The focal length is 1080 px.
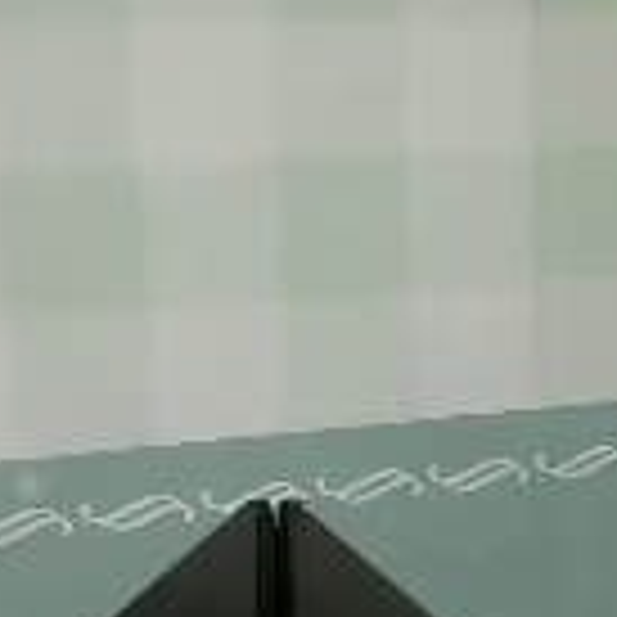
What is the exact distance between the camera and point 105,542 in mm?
303

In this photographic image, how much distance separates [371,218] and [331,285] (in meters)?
0.023

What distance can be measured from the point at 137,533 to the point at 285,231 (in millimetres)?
96

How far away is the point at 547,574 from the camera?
13.16 inches

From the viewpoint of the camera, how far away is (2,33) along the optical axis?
0.293 m

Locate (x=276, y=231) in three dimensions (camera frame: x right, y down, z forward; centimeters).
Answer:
(-0.9, -2.2, 31.2)

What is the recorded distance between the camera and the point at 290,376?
315mm

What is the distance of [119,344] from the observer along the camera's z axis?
11.94 inches

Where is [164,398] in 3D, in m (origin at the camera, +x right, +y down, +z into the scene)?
(-0.041, 0.026, 0.306)

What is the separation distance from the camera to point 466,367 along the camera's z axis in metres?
0.327

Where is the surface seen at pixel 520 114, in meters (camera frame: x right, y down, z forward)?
(0.063, -0.058, 0.327)

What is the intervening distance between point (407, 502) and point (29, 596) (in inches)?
4.46

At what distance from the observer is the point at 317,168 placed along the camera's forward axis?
1.030 ft

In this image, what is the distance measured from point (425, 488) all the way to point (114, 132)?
13.8 cm

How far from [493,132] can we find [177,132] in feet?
0.306

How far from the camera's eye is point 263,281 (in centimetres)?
31.2

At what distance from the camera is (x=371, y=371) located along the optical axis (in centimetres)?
32.0

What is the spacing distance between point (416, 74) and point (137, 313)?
0.106 metres
